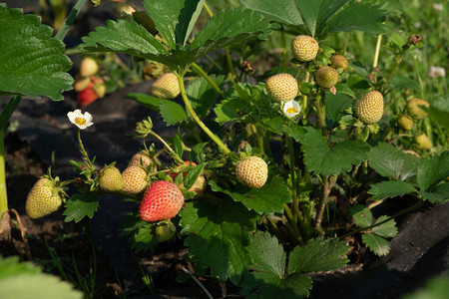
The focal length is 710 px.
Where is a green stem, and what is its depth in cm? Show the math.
Pixel: (198, 119)
Edge pixels: (175, 73), (225, 153)
Size in the image = sqrt((225 - 175)^2 + (153 - 73)^2) = 94 px
True size ≈ 7.5 cm
Depth = focal length * true size / size in the image = 710 * 7.5 / 94 = 56.6 cm
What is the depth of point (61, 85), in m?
0.571
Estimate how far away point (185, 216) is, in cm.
56.0
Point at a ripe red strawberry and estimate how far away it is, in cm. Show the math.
Pixel: (161, 201)
Edge pixels: (141, 217), (178, 187)
Size in the image = sqrt((178 - 141)^2 + (217 - 187)^2) = 48 px
True size ≈ 3.5 cm
Depth = focal length * true size / size in the image = 710 * 3.5 / 48 = 51.8 cm
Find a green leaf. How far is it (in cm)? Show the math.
Pixel: (127, 41)
Edge pixels: (89, 33), (172, 58)
Size in the image = sqrt((172 - 89)^2 + (58 - 33)^2) = 87 px
True size ≈ 6.7 cm
Depth = focal length * true size / size in the image = 710 * 6.7 / 87 = 54.7 cm
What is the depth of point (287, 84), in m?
0.531
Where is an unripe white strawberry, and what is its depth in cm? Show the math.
Pixel: (43, 199)
Edge pixels: (31, 217), (53, 183)
Size in the image = sqrt((53 - 31)^2 + (217 - 183)^2) = 40 px
True size ≈ 3.2 cm
Depth = focal length * true size / size in the image = 710 * 3.2 / 40 = 56.8 cm
